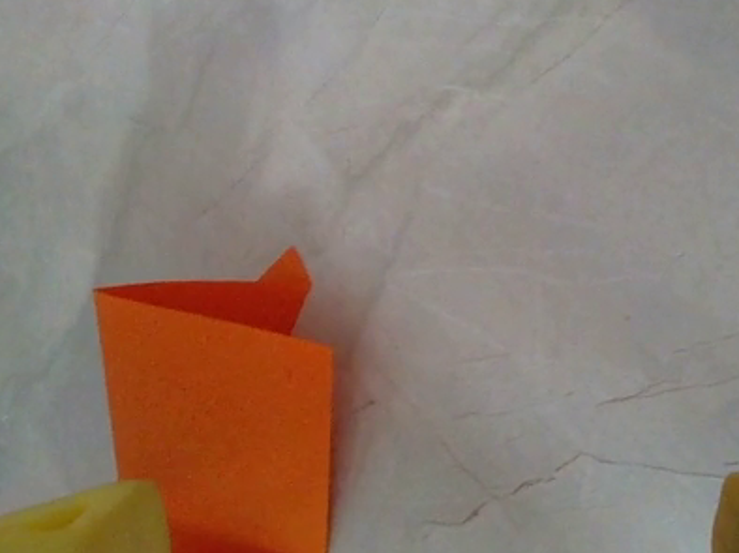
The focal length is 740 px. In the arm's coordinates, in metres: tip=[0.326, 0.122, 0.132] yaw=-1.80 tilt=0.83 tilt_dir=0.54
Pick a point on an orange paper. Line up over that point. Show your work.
Orange paper: pixel (220, 398)
Going straight down, the gripper lands at: (725, 410)
Offset right in the image ~ -0.167 m
Offset up in the image ~ -0.004 m
Image right, in the arm's axes = (cos(yaw), sin(yaw)) = (cos(-1.80), sin(-1.80)) = (-0.227, -0.974)
Image up, in the arm's axes = (-sin(yaw), cos(yaw)) = (0.974, -0.227)
Move = offset right * image right + offset up * image up = -0.167 * (-0.227, -0.974) + (-0.004) * (0.974, -0.227) = (0.034, 0.164) m
Goal = tip + move = (0.326, 0.122) + (0.034, 0.164) = (0.360, 0.286) m
Distance to move = sqrt(0.034**2 + 0.164**2) = 0.167 m
Lined up to begin with (within 0.02 m)? 0.167 >= 0.02, so no
